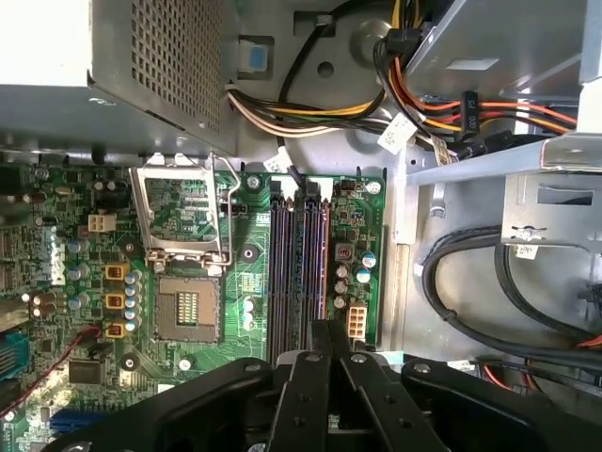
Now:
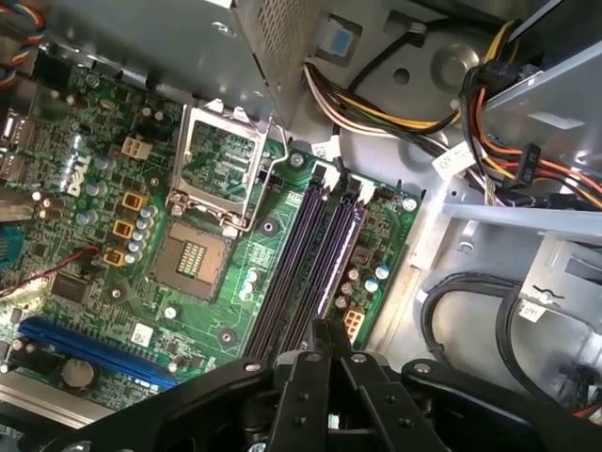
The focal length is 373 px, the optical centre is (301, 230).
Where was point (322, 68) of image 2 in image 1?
[247, 89]
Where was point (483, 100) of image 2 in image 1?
[400, 68]
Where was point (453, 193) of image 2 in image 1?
[413, 162]
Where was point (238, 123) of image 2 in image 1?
[183, 168]
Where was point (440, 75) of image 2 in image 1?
[362, 55]
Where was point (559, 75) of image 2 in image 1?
[448, 26]
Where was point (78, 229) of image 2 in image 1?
[75, 314]
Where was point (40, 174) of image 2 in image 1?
[24, 275]
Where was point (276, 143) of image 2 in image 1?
[227, 173]
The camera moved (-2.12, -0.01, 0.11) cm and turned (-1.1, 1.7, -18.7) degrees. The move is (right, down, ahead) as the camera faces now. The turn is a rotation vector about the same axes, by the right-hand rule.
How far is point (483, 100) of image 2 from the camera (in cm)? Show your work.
In image 1: (400, 68)
Lens distortion: small
Without the rotation = (400, 68) rotated by (1.1, -1.7, 18.7) degrees = (437, 100)
Disparity in x = 437 - 483 = -46 px
Pixels from centre = 437 - 301 = 136 px
Depth = (focal length * move right - pixels from centre * move ahead) / disparity = (373 * (-2.12) - 136 * 0.11) / (-46) = (-790.76 - 14.96) / (-46) = -805.72 / (-46) = 17.5 cm
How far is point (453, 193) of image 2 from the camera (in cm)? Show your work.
In image 1: (413, 162)
Lens distortion: small
Without the rotation = (413, 162) rotated by (1.1, -1.7, 18.7) degrees = (418, 193)
Disparity in x = 418 - 453 = -35 px
Pixels from centre = 418 - 301 = 117 px
Depth = (focal length * move right - pixels from centre * move ahead) / disparity = (373 * (-2.12) - 117 * 0.11) / (-35) = (-790.76 - 12.87) / (-35) = -803.63 / (-35) = 23.0 cm
